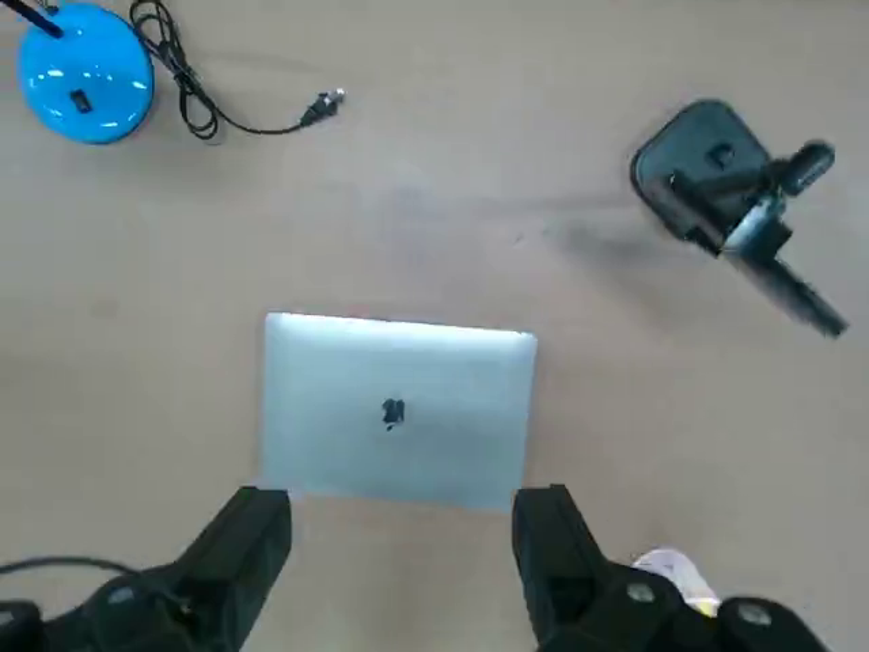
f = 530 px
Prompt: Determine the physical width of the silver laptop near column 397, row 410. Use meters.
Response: Around 0.210 m.

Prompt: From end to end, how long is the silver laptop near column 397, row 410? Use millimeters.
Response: Around 303 mm.

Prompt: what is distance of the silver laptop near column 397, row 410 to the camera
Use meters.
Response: Around 0.600 m.

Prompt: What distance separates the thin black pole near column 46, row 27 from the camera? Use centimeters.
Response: Around 51.8 cm.

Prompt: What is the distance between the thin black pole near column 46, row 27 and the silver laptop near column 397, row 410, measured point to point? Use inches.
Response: Around 20.7 in.

